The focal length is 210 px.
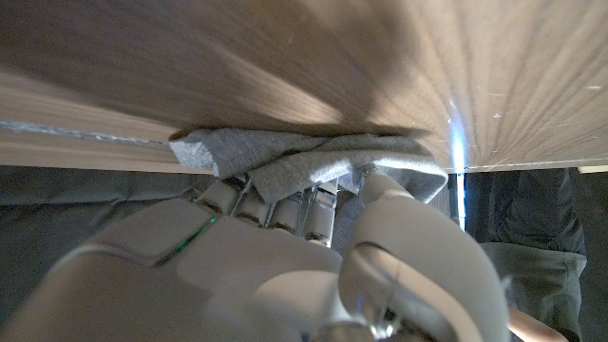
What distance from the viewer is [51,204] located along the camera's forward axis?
1.114 feet

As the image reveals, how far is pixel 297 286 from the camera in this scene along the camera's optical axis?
5.7cm

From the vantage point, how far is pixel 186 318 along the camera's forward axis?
49 millimetres

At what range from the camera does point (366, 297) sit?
5.1 cm

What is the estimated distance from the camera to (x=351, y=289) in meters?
0.05

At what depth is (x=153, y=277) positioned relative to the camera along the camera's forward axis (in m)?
0.05

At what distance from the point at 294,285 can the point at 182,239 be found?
0.115ft

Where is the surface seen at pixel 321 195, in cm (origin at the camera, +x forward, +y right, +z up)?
(11.4, 1.2, -1.0)

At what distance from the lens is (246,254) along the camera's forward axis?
0.06 m

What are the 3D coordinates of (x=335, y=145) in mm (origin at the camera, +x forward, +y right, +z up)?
(110, 19, 15)

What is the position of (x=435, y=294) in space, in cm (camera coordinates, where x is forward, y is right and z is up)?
(4.8, 3.1, -2.5)

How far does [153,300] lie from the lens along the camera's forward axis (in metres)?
0.05

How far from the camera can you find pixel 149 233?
60 millimetres

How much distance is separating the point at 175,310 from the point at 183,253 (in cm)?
1.4

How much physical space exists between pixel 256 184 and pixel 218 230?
0.112ft

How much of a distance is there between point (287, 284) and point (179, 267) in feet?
0.10

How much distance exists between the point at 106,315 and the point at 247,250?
32mm
